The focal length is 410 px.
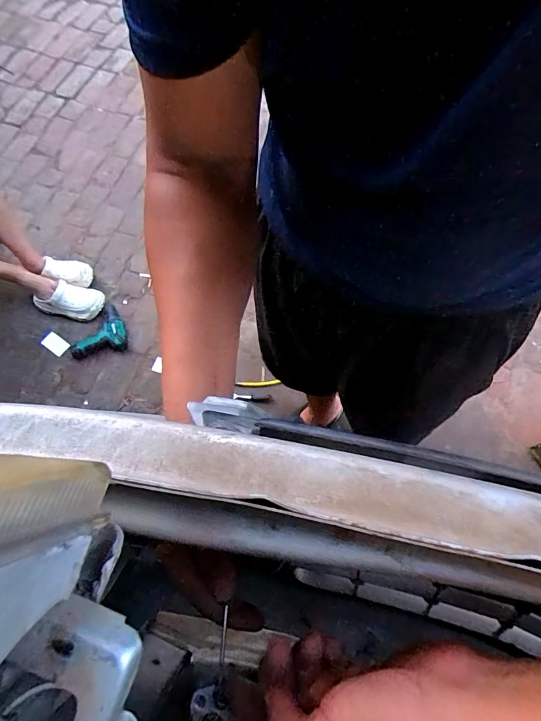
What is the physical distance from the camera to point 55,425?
0.186 m

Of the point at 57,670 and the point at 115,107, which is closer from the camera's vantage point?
the point at 57,670

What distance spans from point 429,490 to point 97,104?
7.690 feet

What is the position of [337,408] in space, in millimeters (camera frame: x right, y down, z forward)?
(207, 153, 1284)

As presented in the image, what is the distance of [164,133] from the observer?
0.349 m

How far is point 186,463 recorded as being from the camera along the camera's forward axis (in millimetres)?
179

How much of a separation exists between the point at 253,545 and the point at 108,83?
244.6 cm

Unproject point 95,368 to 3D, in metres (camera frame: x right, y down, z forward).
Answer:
(-0.604, 0.030, 1.396)

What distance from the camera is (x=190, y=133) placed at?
351 mm

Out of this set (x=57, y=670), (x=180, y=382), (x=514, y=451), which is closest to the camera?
(x=57, y=670)

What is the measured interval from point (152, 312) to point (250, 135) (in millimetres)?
1251

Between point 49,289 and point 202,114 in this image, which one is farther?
point 49,289

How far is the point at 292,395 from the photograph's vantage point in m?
1.332

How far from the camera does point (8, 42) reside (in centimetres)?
211.8

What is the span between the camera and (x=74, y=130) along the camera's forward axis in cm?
188.3

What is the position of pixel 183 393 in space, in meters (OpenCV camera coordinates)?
(-0.074, 0.028, 0.344)

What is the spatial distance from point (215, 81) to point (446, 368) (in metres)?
0.414

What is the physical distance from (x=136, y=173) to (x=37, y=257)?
1.851 feet

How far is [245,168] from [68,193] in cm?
170.7

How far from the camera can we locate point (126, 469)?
0.582ft

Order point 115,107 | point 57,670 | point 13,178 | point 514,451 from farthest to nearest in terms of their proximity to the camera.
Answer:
point 115,107, point 13,178, point 514,451, point 57,670

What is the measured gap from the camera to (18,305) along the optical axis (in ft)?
4.620

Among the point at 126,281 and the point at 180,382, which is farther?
the point at 126,281
